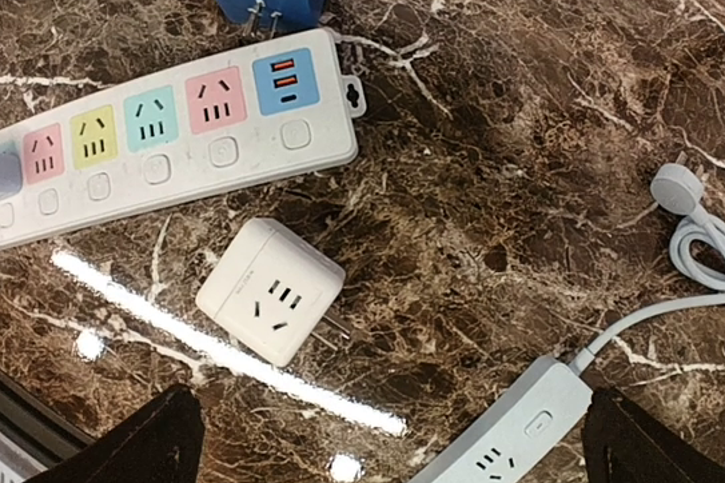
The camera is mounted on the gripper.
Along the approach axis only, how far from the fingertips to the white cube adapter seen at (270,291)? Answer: 4.2in.
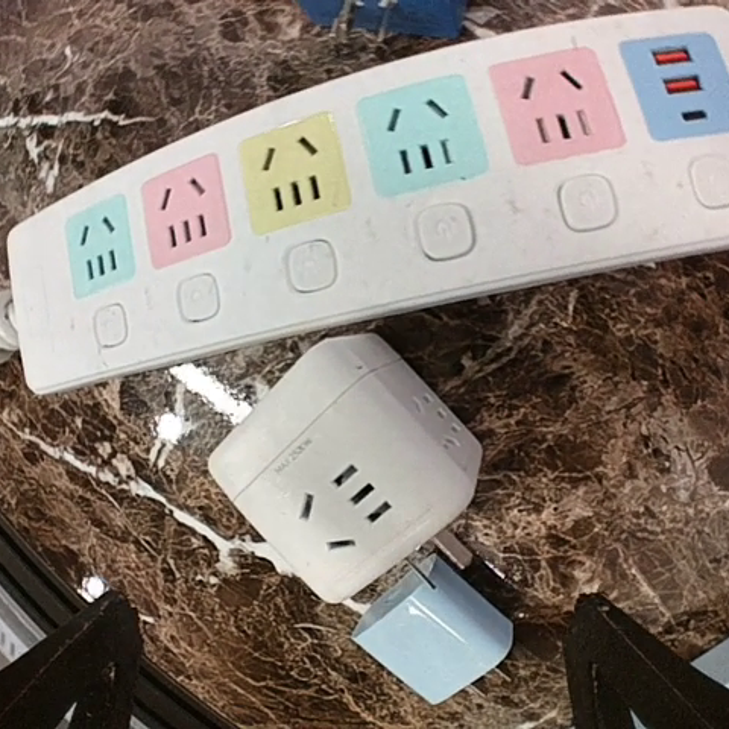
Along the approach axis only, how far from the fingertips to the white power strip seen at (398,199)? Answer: 3.6in.
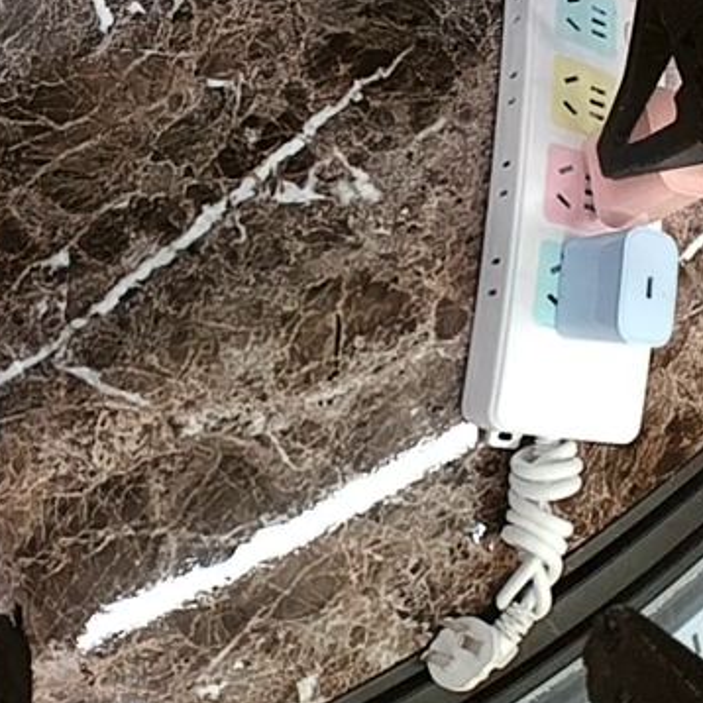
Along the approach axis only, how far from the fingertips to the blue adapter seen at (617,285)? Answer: 5.6in.
